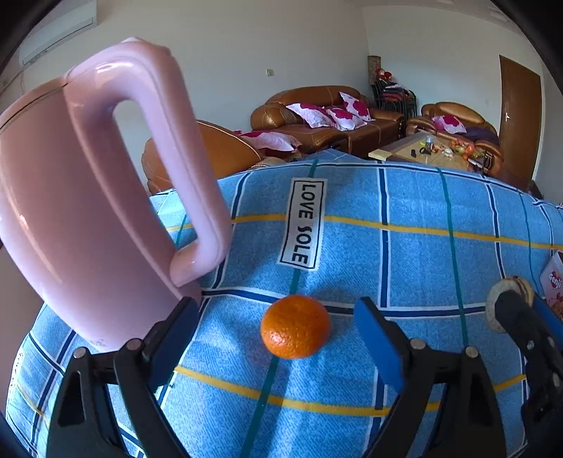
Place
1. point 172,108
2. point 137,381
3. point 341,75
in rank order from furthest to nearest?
point 341,75 → point 172,108 → point 137,381

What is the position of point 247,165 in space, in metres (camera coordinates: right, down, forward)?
(-0.110, -0.301, 0.813)

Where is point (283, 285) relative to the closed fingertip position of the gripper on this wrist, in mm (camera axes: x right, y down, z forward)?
(7, 2, 47)

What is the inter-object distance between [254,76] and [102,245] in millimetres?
2512

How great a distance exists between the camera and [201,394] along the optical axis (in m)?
0.113

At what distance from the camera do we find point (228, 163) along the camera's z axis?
2.591ft

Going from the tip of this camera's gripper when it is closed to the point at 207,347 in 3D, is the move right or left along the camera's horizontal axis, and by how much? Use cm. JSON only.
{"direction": "left", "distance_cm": 5.3}

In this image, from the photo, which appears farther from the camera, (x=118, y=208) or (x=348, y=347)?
(x=348, y=347)

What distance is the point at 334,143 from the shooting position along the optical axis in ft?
5.528

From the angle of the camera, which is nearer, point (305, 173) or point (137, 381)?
point (137, 381)

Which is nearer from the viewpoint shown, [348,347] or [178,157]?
[178,157]

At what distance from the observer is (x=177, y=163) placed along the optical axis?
0.317 ft

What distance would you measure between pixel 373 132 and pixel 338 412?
247.6cm

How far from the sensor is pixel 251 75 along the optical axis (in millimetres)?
1821

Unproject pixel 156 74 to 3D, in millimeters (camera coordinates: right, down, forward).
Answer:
(-54, -76, 64)

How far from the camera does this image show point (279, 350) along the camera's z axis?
0.406 feet

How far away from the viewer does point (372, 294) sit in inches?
6.38

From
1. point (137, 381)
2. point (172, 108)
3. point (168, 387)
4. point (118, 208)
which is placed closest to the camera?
point (137, 381)

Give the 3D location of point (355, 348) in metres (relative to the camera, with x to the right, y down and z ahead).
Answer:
(0.058, 0.077, 0.134)

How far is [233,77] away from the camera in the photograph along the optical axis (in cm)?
172.2

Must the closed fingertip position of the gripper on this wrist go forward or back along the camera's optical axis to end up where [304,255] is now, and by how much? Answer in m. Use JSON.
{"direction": "forward", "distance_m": 0.059}

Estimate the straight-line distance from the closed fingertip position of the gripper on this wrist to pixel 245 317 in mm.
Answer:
48

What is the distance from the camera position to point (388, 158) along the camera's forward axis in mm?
1158

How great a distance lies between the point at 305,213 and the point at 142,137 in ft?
6.407

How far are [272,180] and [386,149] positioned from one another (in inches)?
57.31

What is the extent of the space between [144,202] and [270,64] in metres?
2.654

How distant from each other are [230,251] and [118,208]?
0.124m
